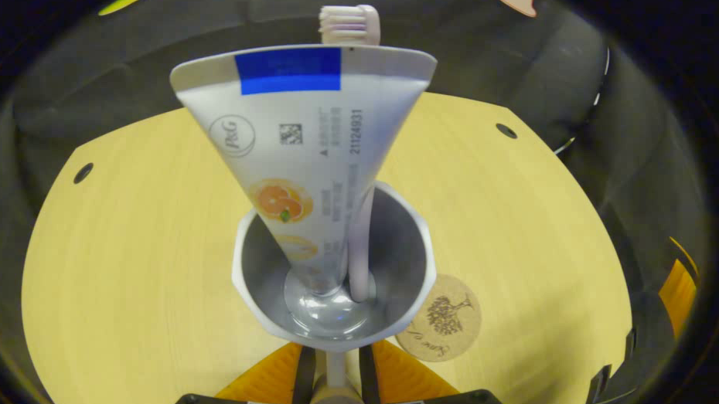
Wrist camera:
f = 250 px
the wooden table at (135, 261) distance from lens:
7 inches
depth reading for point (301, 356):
4 inches
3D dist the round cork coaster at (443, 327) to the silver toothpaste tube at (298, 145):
9 inches
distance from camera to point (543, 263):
11 inches
